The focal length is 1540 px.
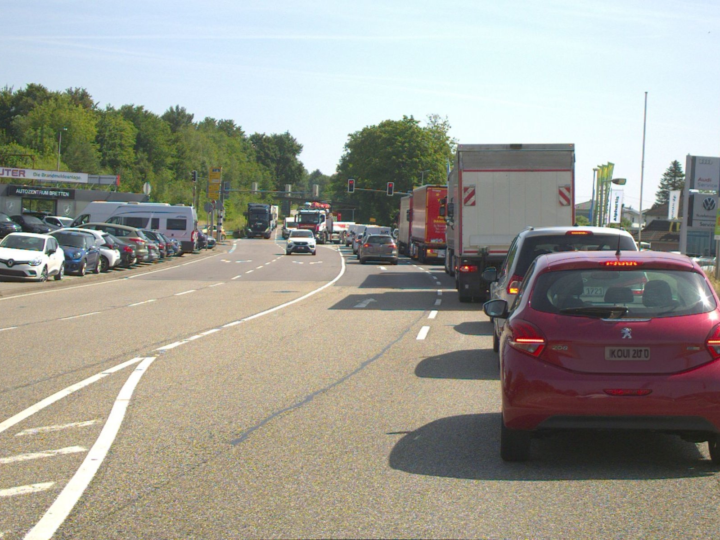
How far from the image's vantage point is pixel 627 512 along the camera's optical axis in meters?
8.89

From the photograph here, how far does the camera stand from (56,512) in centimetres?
868

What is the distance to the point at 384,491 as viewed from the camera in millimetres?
9610

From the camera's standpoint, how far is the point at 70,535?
26.6ft

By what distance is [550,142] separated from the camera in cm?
3434

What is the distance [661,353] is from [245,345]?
12338mm

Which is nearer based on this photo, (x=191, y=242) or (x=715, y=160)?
(x=715, y=160)

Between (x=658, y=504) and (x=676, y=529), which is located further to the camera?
(x=658, y=504)

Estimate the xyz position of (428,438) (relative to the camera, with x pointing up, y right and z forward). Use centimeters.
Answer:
(-132, 54, 1215)

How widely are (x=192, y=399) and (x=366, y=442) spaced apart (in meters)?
3.35

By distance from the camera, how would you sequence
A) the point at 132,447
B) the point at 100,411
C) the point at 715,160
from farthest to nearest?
the point at 715,160, the point at 100,411, the point at 132,447

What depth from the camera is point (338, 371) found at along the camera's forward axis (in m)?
18.0

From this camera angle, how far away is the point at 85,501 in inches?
355

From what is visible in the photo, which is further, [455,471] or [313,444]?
[313,444]

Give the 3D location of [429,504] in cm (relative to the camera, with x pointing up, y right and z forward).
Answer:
(-136, 41, 902)

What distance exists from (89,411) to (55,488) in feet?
13.6

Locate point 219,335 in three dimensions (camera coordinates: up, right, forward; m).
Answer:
(-1.02, -2.20, 24.21)

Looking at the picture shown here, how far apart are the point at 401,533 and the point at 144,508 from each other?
1.60m

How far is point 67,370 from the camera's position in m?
17.7

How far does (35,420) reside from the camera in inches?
515

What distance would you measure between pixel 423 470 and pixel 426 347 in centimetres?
1168

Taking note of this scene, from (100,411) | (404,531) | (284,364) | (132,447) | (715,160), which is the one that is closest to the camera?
(404,531)

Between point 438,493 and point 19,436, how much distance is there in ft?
13.3
